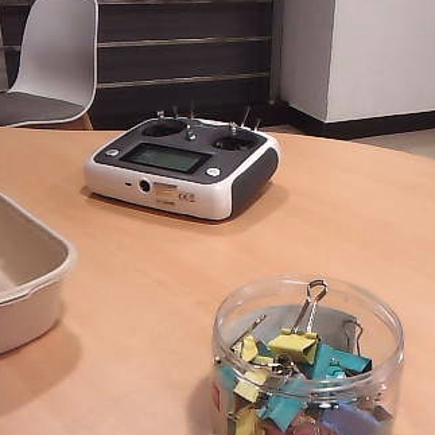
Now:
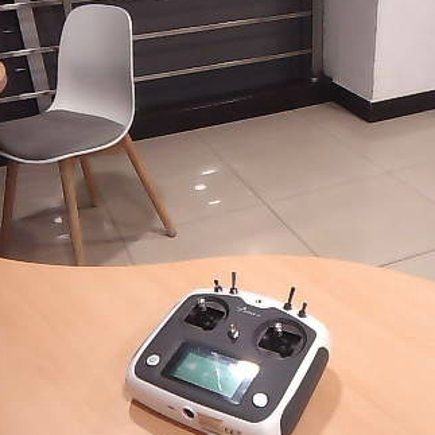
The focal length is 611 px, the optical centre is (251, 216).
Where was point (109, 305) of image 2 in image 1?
[69, 149]
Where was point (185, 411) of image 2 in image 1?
[141, 184]
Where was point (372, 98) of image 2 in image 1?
[326, 119]
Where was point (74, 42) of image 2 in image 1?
[40, 24]
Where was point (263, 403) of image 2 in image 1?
[216, 174]
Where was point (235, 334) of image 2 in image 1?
[191, 137]
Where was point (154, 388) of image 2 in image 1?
[112, 168]
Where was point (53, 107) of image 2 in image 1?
[12, 89]
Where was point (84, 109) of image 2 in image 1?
[44, 93]
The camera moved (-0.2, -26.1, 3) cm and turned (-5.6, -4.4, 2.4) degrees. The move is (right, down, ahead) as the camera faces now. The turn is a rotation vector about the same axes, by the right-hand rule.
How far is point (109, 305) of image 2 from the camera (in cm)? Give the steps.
In image 1: (69, 149)
Lens distortion: small
Corrected for the turn = (69, 149) rotated by (5.6, 4.4, -2.4) degrees = (113, 96)
Disparity in y = 96 - 305 = -209 px
Pixels from centre = 96 - 216 = -120 px
Depth = (focal length × move down - pixels from centre × move ahead) / disparity = (611 × (-26.1) - (-120) × 3) / (-209) = (-15947.1 - (-360)) / (-209) = -15587.1 / (-209) = 74.6 cm
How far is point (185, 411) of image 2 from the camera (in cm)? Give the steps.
In image 1: (141, 184)
Lens distortion: small
Corrected for the turn = (141, 184) rotated by (5.6, 4.4, -2.4) degrees = (186, 128)
Disparity in y = 128 - 411 = -283 px
Pixels from centre = 128 - 216 = -88 px
Depth = (focal length × move down - pixels from centre × move ahead) / disparity = (611 × (-26.1) - (-88) × 3) / (-283) = (-15947.1 - (-264)) / (-283) = -15683.1 / (-283) = 55.4 cm
